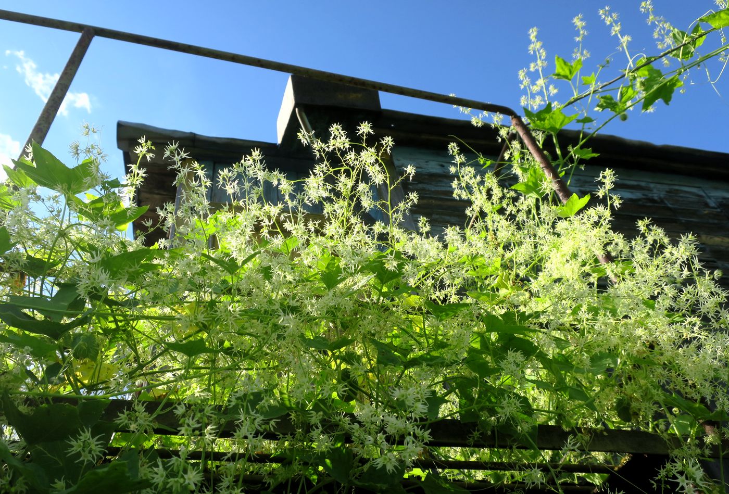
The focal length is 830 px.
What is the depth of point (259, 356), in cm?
111.1
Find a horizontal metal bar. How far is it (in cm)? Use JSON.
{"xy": [436, 432], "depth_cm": 116.2}
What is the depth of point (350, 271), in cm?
118.3
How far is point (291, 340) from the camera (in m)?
1.106
